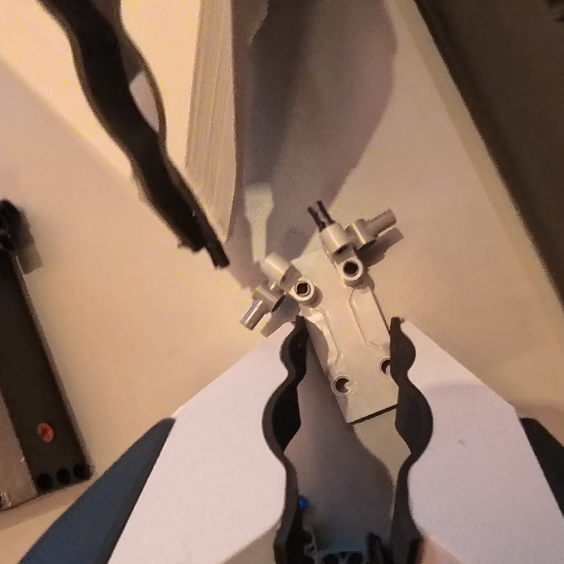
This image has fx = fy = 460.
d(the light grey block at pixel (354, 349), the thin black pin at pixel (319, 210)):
0.047 m
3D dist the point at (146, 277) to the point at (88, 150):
0.051 m
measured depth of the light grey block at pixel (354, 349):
0.146 m
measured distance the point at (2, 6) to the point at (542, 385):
0.164 m
